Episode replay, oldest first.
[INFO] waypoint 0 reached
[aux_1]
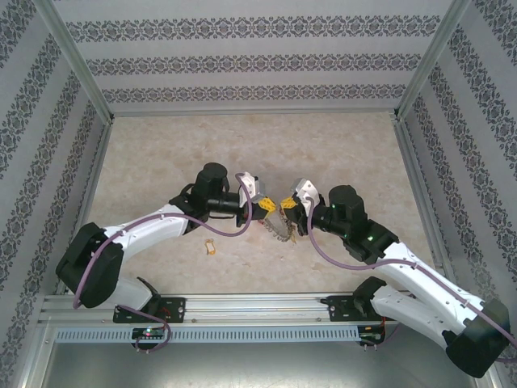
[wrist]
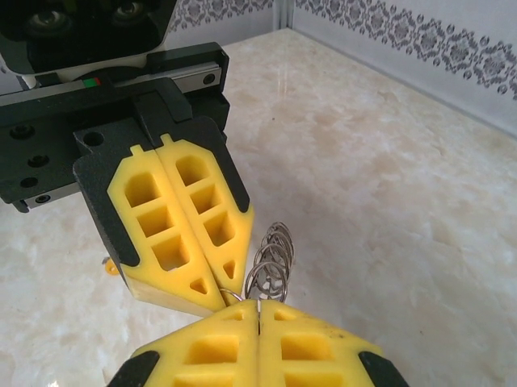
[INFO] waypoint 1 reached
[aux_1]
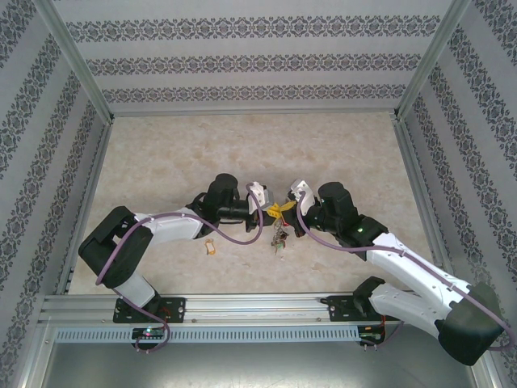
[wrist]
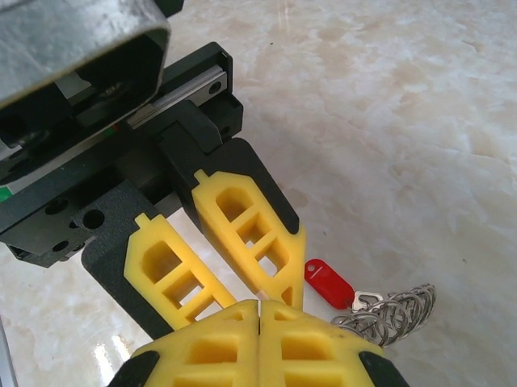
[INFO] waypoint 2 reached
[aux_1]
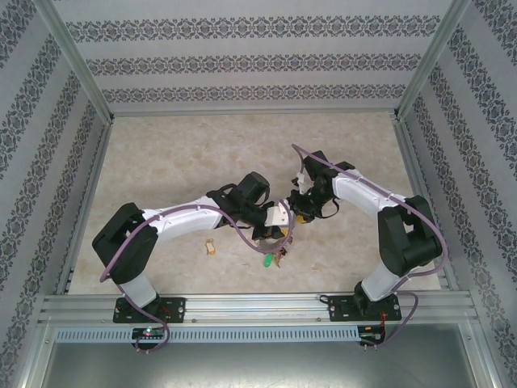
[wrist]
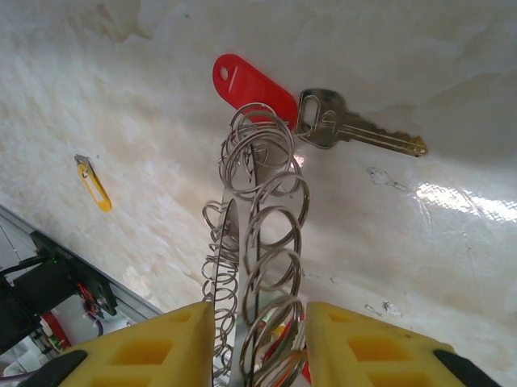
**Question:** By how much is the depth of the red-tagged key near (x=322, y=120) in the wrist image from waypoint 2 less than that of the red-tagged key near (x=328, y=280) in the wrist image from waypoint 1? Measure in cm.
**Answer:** 11.6 centimetres

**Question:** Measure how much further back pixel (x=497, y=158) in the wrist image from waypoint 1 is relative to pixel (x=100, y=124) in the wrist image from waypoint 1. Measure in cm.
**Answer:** 19.6 centimetres

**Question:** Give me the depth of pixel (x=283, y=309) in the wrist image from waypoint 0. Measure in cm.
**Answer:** 8.3 centimetres

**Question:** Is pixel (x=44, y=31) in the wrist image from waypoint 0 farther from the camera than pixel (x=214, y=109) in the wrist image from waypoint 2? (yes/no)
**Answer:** no

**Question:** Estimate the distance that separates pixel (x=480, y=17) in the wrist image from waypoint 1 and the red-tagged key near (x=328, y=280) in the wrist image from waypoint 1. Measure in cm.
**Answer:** 41.8 centimetres

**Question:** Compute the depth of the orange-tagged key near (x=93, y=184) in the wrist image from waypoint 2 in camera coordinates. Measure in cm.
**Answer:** 28.4 centimetres

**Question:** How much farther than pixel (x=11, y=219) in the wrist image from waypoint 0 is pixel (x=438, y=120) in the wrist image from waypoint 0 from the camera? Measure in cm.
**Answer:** 13.0 centimetres

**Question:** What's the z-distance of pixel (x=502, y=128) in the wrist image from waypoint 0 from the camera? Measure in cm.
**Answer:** 52.3 centimetres

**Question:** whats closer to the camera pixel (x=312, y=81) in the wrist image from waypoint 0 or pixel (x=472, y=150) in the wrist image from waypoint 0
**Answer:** pixel (x=472, y=150) in the wrist image from waypoint 0

